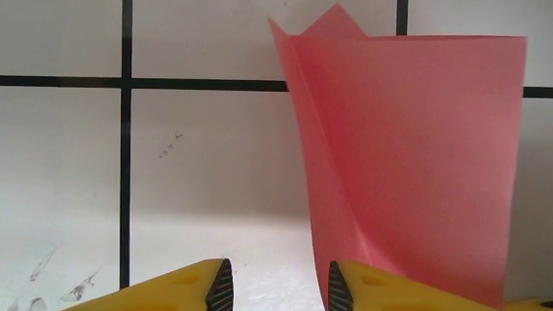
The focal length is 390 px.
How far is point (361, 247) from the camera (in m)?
0.138
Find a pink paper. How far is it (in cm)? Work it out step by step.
Location: (409, 120)
Edges: (304, 153), (515, 159)
Apparent size = sqrt((515 - 304)^2 + (159 - 153)^2) = 211 px
True size: about 7.5 cm
Depth = focal length * true size / apparent size = 390 * 7.5 / 211 = 13.9 cm
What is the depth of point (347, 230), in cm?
13.7
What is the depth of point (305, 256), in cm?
14.2
